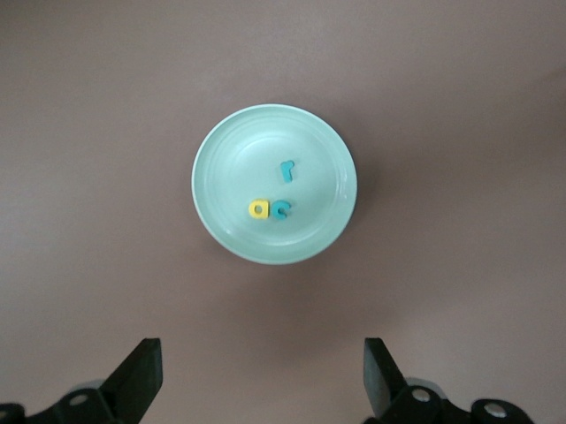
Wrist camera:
The camera sees the spot at pixel <496, 184> at a depth of 43 cm.
The spot at pixel <165, 405> is farther from the camera than the spot at pixel <266, 234> by 11 cm.
The spot at pixel <247, 140> lies at roughly 41 cm from the camera.
The spot at pixel <466, 127> sits 41 cm from the camera.
Along the camera's viewing axis, the spot at pixel <106, 238> is 47 cm out.
Relative to the camera, the spot at pixel <84, 127> sits at a depth of 42 cm.
